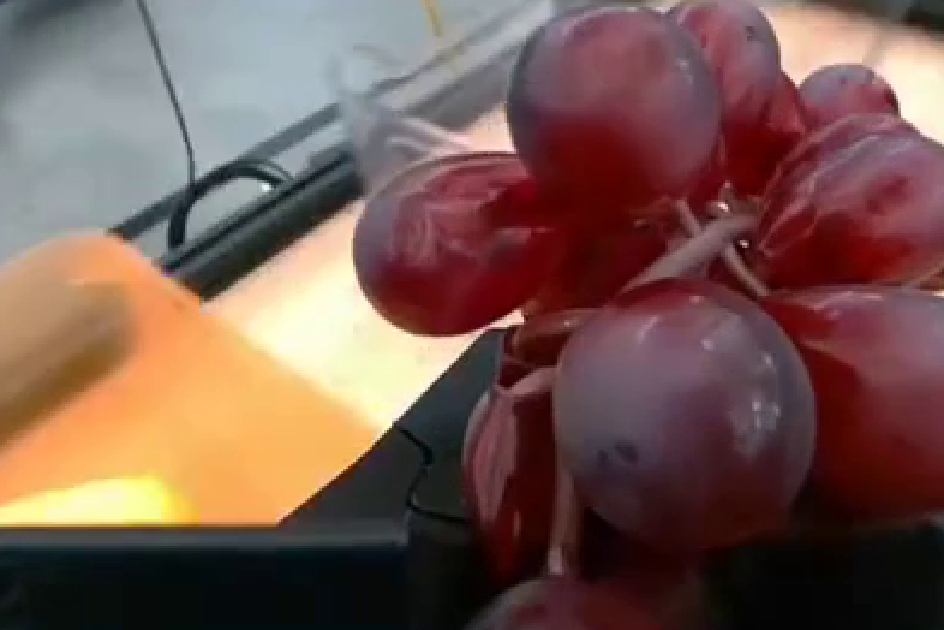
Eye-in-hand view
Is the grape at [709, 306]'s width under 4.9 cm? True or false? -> true
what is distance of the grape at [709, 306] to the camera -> about 65 mm
